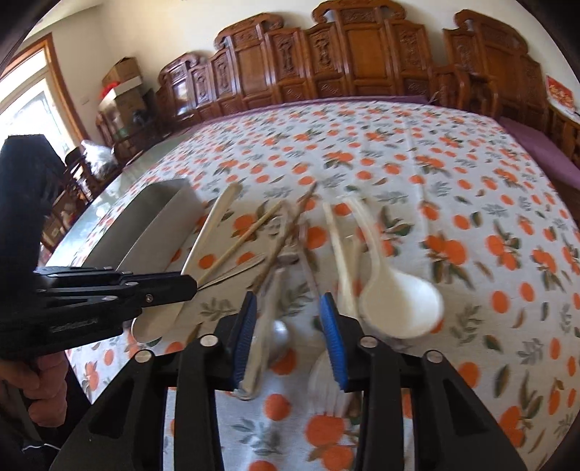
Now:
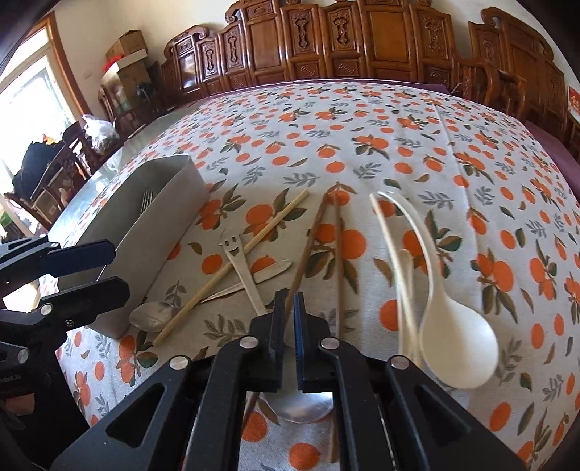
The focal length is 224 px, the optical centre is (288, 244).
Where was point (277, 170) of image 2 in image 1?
[259, 186]
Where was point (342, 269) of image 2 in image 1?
[305, 256]
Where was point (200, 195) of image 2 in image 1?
[197, 211]
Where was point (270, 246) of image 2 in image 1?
[251, 244]
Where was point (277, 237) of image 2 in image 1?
[257, 238]
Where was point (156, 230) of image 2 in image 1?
[161, 237]
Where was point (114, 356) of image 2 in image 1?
[123, 342]
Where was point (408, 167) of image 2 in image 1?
[368, 174]
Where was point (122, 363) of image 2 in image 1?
[130, 347]
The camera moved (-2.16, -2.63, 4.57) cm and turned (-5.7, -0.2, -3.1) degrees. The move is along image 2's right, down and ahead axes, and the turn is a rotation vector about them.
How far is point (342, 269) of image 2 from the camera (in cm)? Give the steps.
In image 1: (305, 256)
Lens distortion: small
Without the rotation = (305, 256) rotated by (5.7, 0.2, 3.1) degrees = (306, 235)
Parallax in x = 306 - 342 = -36 px
Pixels from centre = 306 - 288 = 18 px
Depth = (focal length × move right - pixels from centre × move ahead) / parallax = (224 × (-2.16) - 18 × 4.57) / (-36) = (-483.84 - 82.26) / (-36) = -566.1 / (-36) = 15.7 cm
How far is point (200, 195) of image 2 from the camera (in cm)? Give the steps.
In image 1: (197, 211)
Lens distortion: too large to triangulate
Depth by eye ≈ 22.8 cm
